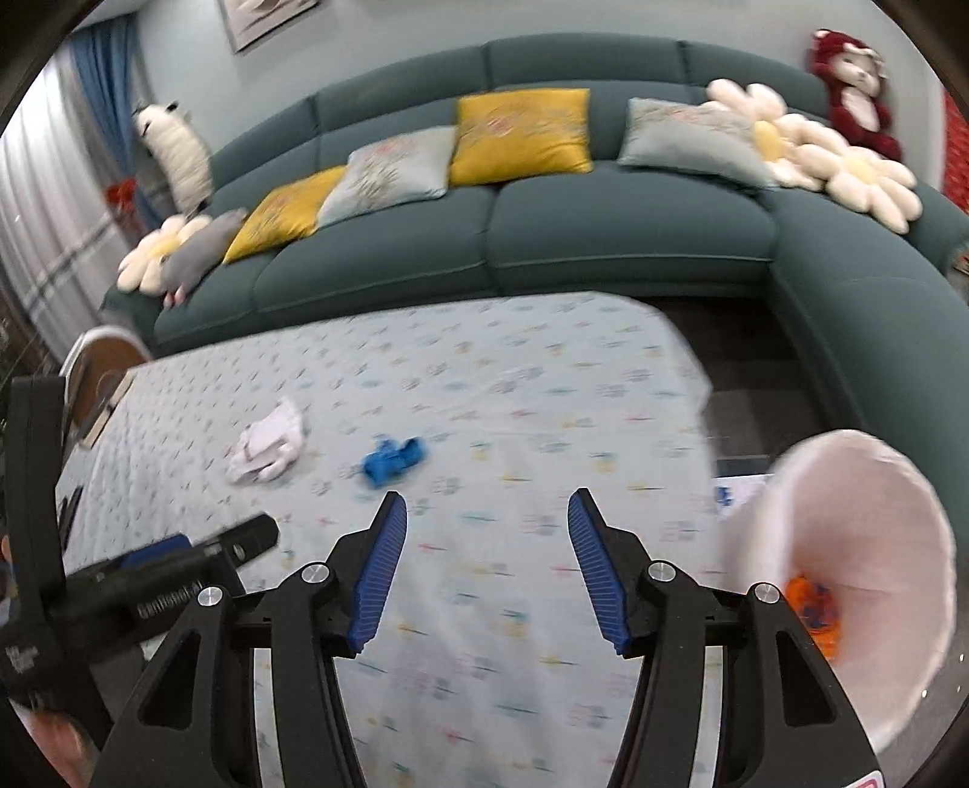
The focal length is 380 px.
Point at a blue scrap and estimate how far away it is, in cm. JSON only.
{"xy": [392, 461], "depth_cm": 29.1}
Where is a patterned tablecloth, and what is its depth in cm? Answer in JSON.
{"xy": [545, 376], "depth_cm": 34.1}
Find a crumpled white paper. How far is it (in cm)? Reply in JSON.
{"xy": [267, 446], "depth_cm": 32.0}
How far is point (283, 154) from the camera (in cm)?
115.4
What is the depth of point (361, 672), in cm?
19.7
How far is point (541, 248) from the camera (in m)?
0.74
